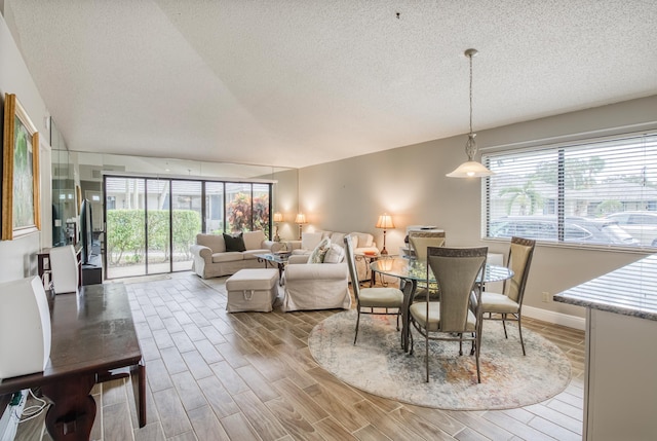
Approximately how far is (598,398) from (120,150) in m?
7.19

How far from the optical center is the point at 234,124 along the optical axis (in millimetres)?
5336

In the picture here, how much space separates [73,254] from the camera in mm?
2289

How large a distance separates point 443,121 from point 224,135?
375cm

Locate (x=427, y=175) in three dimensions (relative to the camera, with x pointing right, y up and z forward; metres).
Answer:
(1.59, 0.72, 5.04)

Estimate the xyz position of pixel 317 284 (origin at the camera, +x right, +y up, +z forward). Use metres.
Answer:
(-0.14, -0.84, 4.16)

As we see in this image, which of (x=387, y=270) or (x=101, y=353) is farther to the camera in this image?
(x=387, y=270)

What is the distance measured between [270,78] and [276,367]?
3259 mm

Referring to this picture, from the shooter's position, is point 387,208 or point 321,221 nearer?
point 387,208

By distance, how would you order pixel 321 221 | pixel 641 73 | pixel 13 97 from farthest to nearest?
pixel 321 221, pixel 641 73, pixel 13 97

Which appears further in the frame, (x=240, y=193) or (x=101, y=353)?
(x=240, y=193)

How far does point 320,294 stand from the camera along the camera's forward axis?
418 cm

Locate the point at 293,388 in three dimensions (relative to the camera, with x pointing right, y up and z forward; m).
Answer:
(-0.27, -1.26, 2.37)

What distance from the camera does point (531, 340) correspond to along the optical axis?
10.5 feet

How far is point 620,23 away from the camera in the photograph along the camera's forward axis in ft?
7.71

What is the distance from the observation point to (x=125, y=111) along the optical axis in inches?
180

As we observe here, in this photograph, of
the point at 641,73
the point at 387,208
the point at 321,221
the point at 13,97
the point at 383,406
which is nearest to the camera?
the point at 13,97

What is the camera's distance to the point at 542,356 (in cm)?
286

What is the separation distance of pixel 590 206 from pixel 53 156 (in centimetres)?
624

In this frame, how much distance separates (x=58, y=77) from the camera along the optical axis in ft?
11.8

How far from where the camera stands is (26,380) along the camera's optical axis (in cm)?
116

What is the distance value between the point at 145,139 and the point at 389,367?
17.8ft

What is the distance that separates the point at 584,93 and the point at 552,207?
1.29 metres
